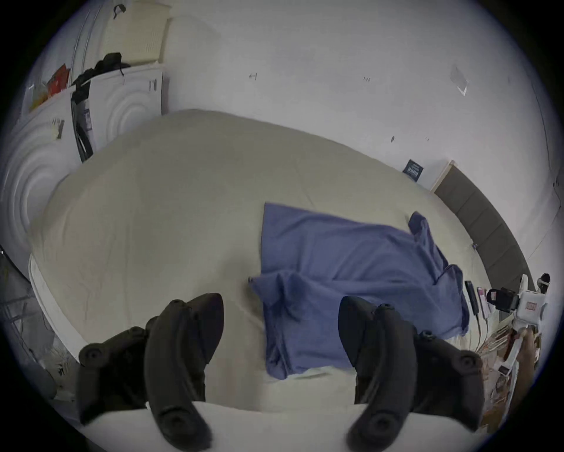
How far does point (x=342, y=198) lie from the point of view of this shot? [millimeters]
~416mm

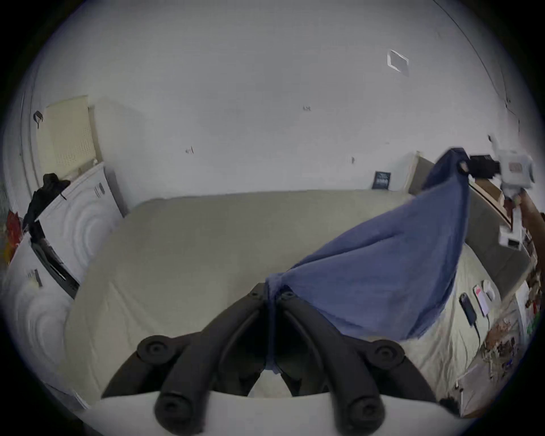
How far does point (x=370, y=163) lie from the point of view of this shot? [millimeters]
~803mm

